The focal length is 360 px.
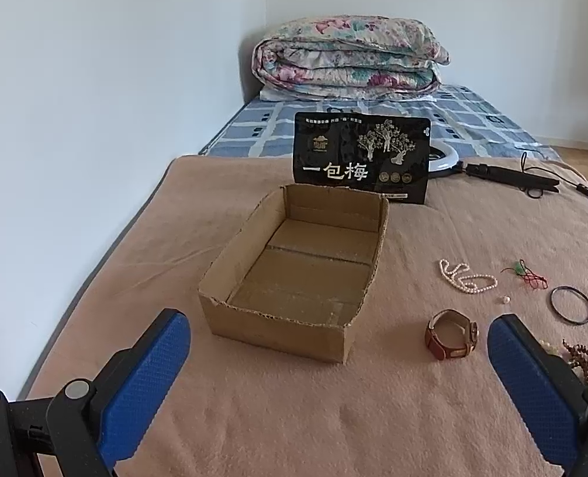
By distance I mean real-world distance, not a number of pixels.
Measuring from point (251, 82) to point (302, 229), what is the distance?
1.068 metres

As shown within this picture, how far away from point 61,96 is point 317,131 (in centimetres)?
41.8

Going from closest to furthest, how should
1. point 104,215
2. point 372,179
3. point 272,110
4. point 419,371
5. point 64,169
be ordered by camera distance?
point 419,371 → point 64,169 → point 104,215 → point 372,179 → point 272,110

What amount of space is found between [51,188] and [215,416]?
355 millimetres

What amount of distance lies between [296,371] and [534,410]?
30.1 centimetres

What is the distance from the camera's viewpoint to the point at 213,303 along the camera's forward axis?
0.357m

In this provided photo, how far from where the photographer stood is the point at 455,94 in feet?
4.666

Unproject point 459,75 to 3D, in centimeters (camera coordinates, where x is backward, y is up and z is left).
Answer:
(-159.1, 84.5, -84.6)

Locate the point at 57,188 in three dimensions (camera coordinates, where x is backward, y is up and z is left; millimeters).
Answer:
(-419, 61, 330)

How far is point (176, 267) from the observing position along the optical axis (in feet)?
1.636

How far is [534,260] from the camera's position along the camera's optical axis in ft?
1.480

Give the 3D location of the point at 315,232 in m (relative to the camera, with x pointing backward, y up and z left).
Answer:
(-0.543, 0.009, -0.032)

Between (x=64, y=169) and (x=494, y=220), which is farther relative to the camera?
(x=494, y=220)

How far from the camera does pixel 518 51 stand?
1.455m

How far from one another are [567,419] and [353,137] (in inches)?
22.67

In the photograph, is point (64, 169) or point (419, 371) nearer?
point (419, 371)

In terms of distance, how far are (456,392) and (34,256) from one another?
1.683ft

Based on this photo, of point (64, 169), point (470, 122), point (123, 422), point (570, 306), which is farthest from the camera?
point (470, 122)

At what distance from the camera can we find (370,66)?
1.215 m

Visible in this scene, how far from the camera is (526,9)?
51.51 inches

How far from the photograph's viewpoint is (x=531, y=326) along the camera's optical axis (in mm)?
357

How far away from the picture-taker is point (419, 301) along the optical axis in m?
0.416

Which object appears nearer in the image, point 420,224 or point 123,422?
point 123,422
